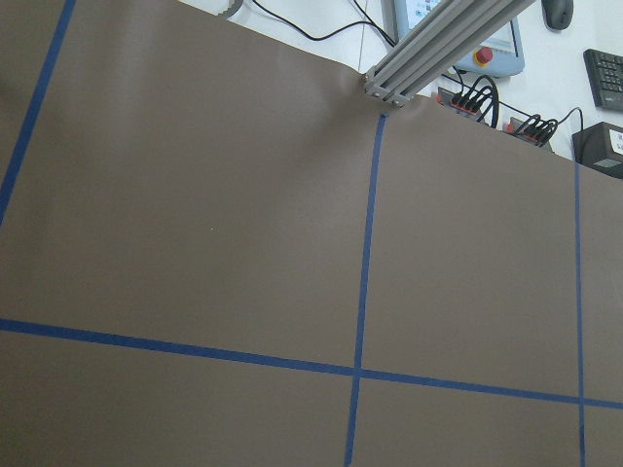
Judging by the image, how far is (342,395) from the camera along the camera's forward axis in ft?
1.73

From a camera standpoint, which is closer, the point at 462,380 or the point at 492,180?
the point at 462,380

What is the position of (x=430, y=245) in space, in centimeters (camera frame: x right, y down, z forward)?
(16.4, 1.4, 62.3)

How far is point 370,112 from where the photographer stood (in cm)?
62.6

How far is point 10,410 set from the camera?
39.9 cm

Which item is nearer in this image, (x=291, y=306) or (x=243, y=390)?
(x=243, y=390)

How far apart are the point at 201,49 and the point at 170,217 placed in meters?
0.21

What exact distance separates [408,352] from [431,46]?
37.5 cm

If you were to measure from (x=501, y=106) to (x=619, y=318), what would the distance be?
443 mm

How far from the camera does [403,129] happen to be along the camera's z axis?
644 mm

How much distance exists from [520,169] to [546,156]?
0.07 m

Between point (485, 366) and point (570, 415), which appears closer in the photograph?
point (485, 366)

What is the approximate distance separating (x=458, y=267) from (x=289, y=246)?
0.26 metres

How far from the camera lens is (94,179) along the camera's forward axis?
1.527 ft

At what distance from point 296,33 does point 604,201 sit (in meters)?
0.61

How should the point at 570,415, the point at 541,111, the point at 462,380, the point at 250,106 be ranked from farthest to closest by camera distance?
the point at 541,111
the point at 570,415
the point at 462,380
the point at 250,106

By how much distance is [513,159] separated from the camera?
2.376 ft

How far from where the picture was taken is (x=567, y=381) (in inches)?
26.70

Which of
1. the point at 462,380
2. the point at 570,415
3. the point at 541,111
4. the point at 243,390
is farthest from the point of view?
the point at 541,111

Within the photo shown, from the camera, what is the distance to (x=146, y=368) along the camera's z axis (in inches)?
17.73

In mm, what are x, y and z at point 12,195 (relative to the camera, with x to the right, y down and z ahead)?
(-288, -39, 433)

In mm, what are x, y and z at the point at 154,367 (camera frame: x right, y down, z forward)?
(-158, 132, 453)

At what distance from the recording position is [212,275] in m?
0.49
